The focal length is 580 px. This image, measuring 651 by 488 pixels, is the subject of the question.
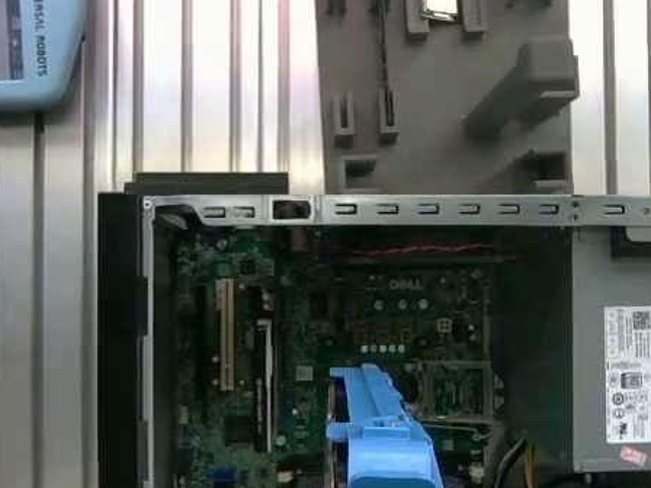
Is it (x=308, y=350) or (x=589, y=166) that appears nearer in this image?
(x=308, y=350)

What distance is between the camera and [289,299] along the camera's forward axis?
1.490 feet

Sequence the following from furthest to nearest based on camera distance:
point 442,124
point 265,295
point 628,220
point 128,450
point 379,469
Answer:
point 442,124, point 265,295, point 628,220, point 128,450, point 379,469

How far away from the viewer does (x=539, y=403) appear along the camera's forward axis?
1.187 feet

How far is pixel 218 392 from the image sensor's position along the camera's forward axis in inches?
17.49

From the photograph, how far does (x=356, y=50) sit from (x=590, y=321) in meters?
0.290

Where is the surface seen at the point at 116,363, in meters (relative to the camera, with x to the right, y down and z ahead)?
(-0.107, 0.062, 0.295)

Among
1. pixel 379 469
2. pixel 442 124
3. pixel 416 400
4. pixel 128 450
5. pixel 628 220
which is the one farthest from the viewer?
pixel 442 124

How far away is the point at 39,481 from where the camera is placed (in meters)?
0.456

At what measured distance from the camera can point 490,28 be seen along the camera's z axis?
0.490 meters

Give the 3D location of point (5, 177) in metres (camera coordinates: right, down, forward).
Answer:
(-0.261, -0.053, 0.476)

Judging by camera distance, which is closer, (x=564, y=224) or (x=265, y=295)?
(x=564, y=224)

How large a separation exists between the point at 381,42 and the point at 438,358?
26.1cm

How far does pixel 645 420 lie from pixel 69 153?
45.9 centimetres

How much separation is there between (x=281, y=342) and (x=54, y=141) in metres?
0.248

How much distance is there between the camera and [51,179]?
1.567 feet

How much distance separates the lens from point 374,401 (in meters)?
0.171

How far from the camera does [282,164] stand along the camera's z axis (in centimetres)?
48.4

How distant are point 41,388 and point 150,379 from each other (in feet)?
0.721

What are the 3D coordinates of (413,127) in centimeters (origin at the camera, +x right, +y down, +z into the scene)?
(7.3, -9.6, 48.1)

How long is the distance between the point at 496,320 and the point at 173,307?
0.254 m

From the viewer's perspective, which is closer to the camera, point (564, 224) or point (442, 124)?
point (564, 224)

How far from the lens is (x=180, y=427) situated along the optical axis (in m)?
0.442
